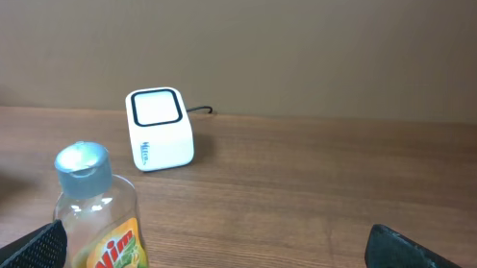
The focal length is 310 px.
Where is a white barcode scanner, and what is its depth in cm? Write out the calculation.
Pixel: (158, 120)
Opposite edges: (130, 132), (190, 124)
Size in the image = sqrt((190 - 130)^2 + (132 - 124)^2) = 61 px
Actual size ≈ 8.7 cm
Depth = focal length * actual size / size in the image = 310 * 8.7 / 61 = 44.2 cm
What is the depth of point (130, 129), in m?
0.452
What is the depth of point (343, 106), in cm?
60.0
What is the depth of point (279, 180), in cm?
43.5
